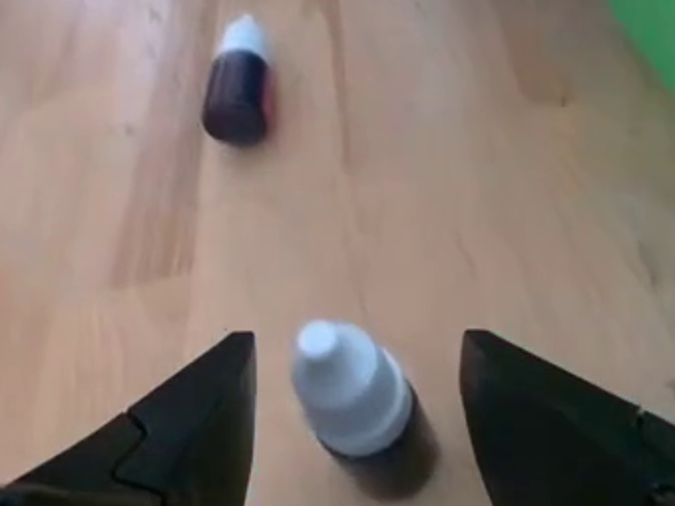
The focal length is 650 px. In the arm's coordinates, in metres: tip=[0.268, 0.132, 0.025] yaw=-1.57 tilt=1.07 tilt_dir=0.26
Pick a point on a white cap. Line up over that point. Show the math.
White cap: at (355, 407)
Spot straight below the gripper: (356, 360)
Error right in the image ≈ 0.001 m
Error up in the image ≈ -0.010 m
Image right, in the arm's axes = (cos(yaw), sin(yaw)) = (cos(-1.57), sin(-1.57)) = (0.001, -1.000)
Image up, in the arm's axes = (-sin(yaw), cos(yaw)) = (1.000, 0.001)
Move = error right × image right + error up × image up = 0.001 × (0.001, -1.000) + (-0.010) × (1.000, 0.001) = (-0.010, -0.001) m
New position = tip + move = (0.268, 0.132) + (-0.010, -0.001) = (0.258, 0.131) m
Distance to move = √((-0.010)² + (-0.001)²) = 0.010 m
Lined up to begin with (within 0.02 m)? 0.010 < 0.02, so yes
